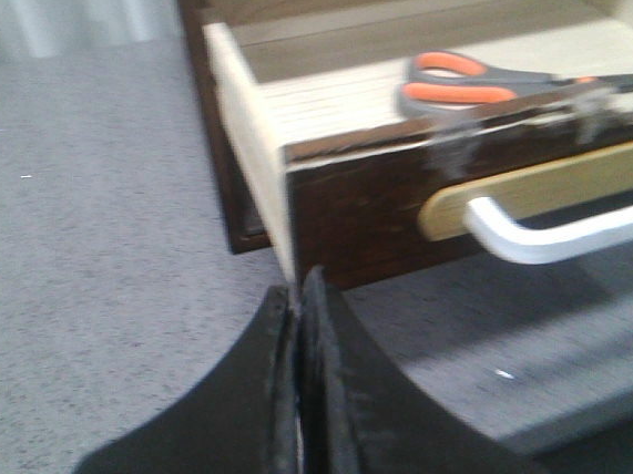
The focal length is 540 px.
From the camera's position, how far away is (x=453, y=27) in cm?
40.4

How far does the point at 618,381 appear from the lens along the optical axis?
0.33m

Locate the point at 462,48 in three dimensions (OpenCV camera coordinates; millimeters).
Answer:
(104, -134, 383)

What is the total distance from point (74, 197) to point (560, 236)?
0.41 metres

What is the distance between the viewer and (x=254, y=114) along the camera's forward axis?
0.765ft

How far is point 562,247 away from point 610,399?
16.8 cm

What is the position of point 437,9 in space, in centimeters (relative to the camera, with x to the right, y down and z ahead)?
(9.5, -17.8, 42.0)

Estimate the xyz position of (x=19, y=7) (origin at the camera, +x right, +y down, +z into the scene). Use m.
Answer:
(-0.363, -0.281, 0.645)

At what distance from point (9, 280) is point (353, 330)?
38.5 centimetres

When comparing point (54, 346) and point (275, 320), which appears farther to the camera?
point (54, 346)

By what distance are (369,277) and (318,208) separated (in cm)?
5.2

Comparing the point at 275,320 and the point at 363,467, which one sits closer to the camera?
the point at 363,467

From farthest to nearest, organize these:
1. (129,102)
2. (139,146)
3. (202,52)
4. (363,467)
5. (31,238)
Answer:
(129,102)
(139,146)
(31,238)
(202,52)
(363,467)

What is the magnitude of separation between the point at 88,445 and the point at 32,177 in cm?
28.8

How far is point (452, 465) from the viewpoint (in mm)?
59

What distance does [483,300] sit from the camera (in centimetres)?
37.4

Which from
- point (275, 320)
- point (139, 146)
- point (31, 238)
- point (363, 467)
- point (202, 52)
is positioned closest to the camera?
point (363, 467)

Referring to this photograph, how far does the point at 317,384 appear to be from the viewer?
95 mm

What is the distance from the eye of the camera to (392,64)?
1.213 feet

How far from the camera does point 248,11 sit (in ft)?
1.23

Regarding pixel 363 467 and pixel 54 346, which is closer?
pixel 363 467

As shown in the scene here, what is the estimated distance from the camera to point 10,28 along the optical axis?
2.162ft
